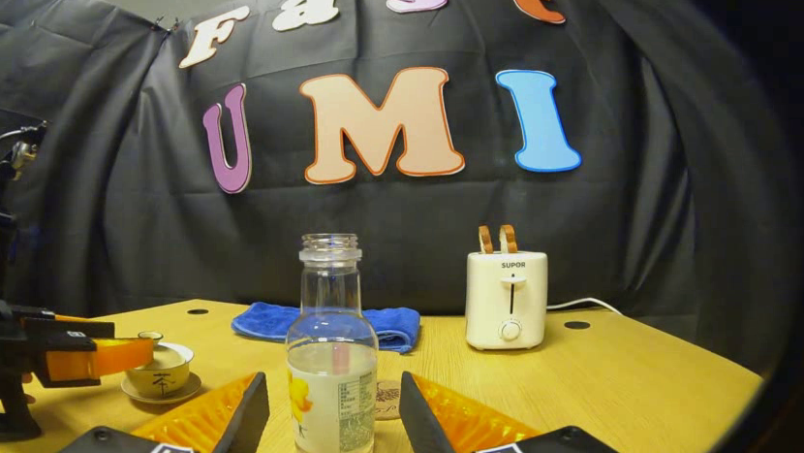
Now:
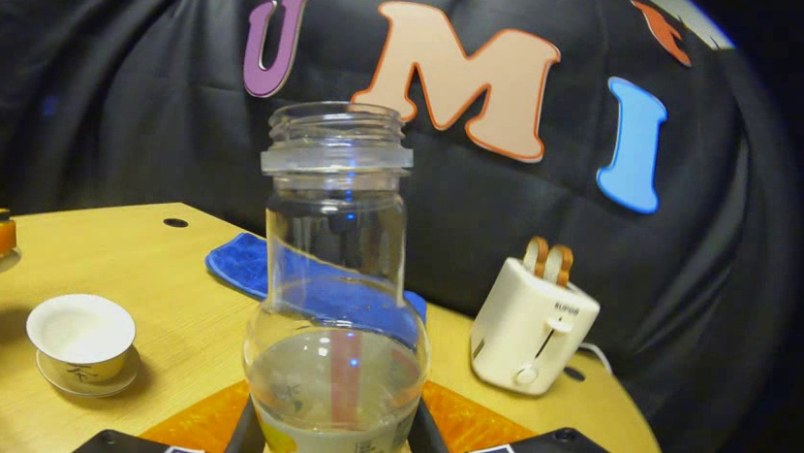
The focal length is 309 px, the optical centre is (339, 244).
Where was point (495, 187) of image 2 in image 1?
[437, 204]
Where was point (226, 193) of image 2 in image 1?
[231, 281]
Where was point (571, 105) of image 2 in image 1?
[471, 111]
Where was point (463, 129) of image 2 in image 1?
[395, 168]
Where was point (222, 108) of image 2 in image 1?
[207, 209]
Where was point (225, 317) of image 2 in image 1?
[257, 355]
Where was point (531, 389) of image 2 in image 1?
[524, 342]
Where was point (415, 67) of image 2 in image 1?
[342, 132]
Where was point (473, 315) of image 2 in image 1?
[464, 311]
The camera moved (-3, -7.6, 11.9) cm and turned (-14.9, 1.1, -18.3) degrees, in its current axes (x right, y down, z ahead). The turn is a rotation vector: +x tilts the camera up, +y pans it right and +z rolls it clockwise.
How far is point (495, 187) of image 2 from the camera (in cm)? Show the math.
Same point in image 1: (437, 204)
Lens distortion: too large to triangulate
Depth by eye: about 49.5 cm
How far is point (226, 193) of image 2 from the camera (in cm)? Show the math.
Same point in image 1: (231, 281)
Lens distortion: too large to triangulate
Depth by eye: about 69.9 cm
